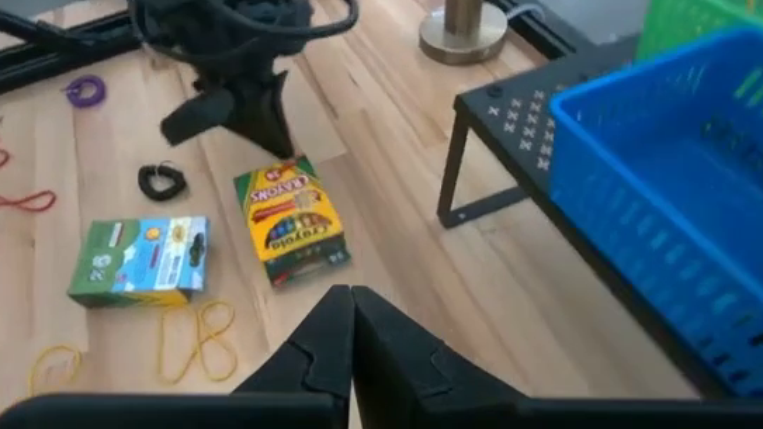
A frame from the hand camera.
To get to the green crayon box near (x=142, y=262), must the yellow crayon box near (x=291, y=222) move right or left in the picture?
Left

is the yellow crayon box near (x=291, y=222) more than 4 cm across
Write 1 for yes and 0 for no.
1

